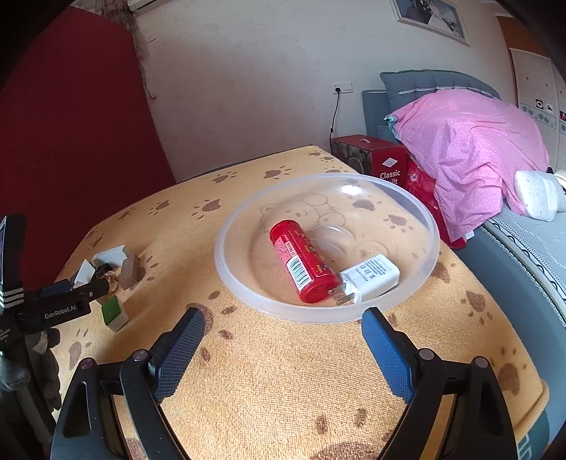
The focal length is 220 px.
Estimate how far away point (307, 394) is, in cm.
12.2
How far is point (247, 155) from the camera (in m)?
1.50
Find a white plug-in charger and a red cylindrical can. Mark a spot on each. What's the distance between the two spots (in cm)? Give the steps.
White plug-in charger: at (370, 278), depth ~ 15.9 cm
Red cylindrical can: at (313, 278), depth ~ 16.4 cm
Difference in the image plane ~ 4.5 cm
Depth difference = 16.4 - 15.9 = 0.5 cm
Total distance = sqrt(difference in the image plane**2 + depth difference**2) = sqrt(4.5**2 + 0.5**2) = 4.5 cm
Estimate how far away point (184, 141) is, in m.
1.34
